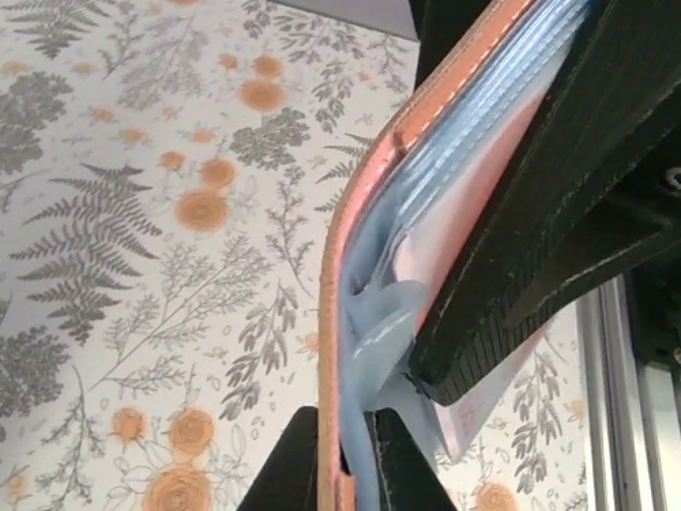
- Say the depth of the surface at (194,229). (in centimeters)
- 45.9 centimeters
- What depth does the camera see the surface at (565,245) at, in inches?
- 4.4 inches
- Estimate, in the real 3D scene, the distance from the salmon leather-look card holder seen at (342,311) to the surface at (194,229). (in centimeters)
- 39.1 centimeters
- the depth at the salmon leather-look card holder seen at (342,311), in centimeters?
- 8.6 centimeters
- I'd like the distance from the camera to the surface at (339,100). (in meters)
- 0.569 meters
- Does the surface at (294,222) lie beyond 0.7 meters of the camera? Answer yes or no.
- No
